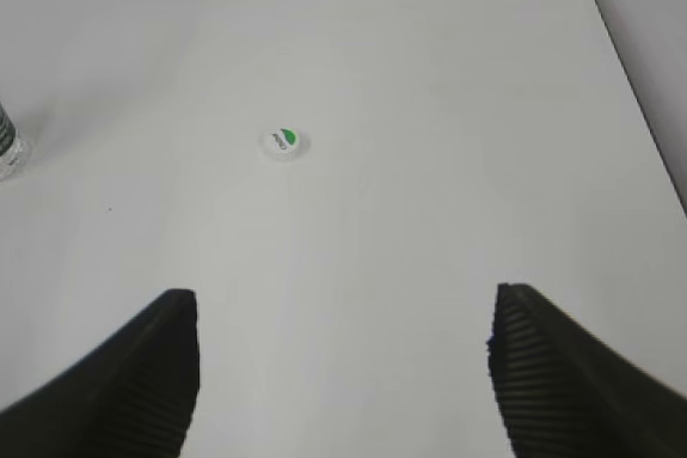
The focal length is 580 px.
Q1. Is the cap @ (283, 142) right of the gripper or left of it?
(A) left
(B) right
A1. A

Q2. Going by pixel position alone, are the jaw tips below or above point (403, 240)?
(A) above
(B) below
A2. B

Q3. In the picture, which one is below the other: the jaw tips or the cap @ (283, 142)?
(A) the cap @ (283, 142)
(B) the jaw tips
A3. B

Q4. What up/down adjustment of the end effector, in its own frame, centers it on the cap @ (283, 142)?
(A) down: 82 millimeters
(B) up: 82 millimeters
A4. A

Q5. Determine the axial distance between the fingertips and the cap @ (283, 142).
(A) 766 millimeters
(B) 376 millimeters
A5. B

